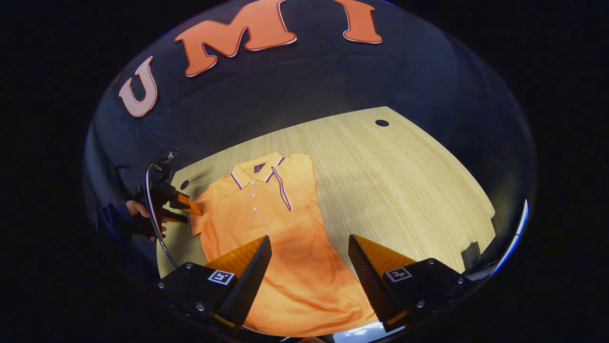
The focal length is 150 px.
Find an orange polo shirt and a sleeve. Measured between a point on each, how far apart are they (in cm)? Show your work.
Orange polo shirt: pixel (259, 203), depth ≈ 35.3 cm
Sleeve: pixel (295, 170), depth ≈ 40.3 cm
Difference in the image plane ≈ 12.4 cm
Depth difference = 40.3 - 35.3 = 5.0 cm
Total distance = √(difference in the image plane² + depth difference²) = √(12.4² + 5.0²) = 13.4 cm
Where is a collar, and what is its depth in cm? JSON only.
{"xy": [244, 175], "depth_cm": 42.9}
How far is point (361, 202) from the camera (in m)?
0.305
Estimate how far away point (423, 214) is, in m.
0.243
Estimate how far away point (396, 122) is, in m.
0.479
